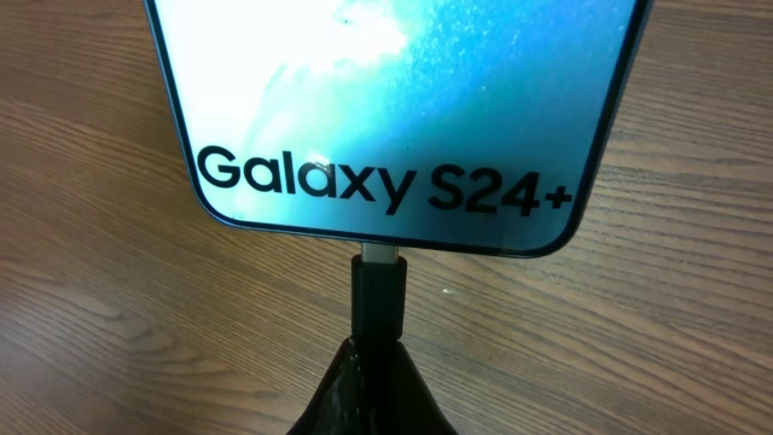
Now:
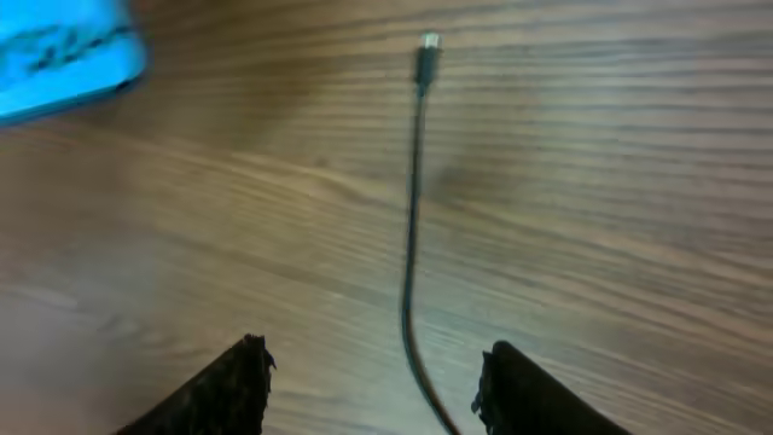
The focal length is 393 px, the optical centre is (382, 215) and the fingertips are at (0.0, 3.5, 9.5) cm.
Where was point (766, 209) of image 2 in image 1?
[715, 298]
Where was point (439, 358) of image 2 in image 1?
[455, 400]
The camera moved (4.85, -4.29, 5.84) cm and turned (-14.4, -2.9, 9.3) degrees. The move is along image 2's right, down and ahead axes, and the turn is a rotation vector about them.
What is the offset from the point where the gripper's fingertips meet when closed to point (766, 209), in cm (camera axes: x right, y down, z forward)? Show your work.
Match in image 1: (715, 298)
Lens distortion: small
With the camera's turn undone = (715, 298) rotated by (14.4, 2.9, -9.3) degrees = (751, 141)
Disparity in y = 141 − 209 = -68 px
Pixels from centre = 141 − 215 = -74 px
Depth = (focal length × move down − pixels from centre × move ahead) / disparity = (393 × (-4.29) − (-74) × 5.84) / (-68) = (-1685.97 − (-432.16)) / (-68) = -1253.81 / (-68) = 18.4 cm
Right of the camera = (x − centre x) × depth / focal length = (766 − 382) × 18.4 / 393 = 18.0 cm
Down from the camera = (y − centre y) × depth / focal length = (209 − 215) × 18.4 / 393 = -0.3 cm
Offset = (right, down, depth) − fingertips = (18.0, -0.3, 18.4) − (0.0, 3.5, 9.5) = (18.0, -3.8, 8.9) cm
Between the fingers? no
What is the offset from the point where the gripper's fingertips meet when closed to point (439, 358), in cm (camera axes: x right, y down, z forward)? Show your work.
Match in image 1: (455, 400)
Lens distortion: small
With the camera's turn undone = (455, 400) rotated by (14.4, 2.9, -9.3) degrees = (489, 277)
Disparity in y = 277 − 358 = -81 px
Pixels from centre = 277 − 215 = 62 px
Depth = (focal length × move down − pixels from centre × move ahead) / disparity = (393 × (-4.29) − 62 × 5.84) / (-81) = (-1685.97 − 362.08) / (-81) = -2048.05 / (-81) = 25.3 cm
Right of the camera = (x − centre x) × depth / focal length = (439 − 382) × 25.3 / 393 = 3.7 cm
Down from the camera = (y − centre y) × depth / focal length = (358 − 215) × 25.3 / 393 = 9.2 cm
Offset = (right, down, depth) − fingertips = (3.7, 9.2, 25.3) − (0.0, 3.5, 9.5) = (3.7, 5.7, 15.8) cm
Between the fingers? no
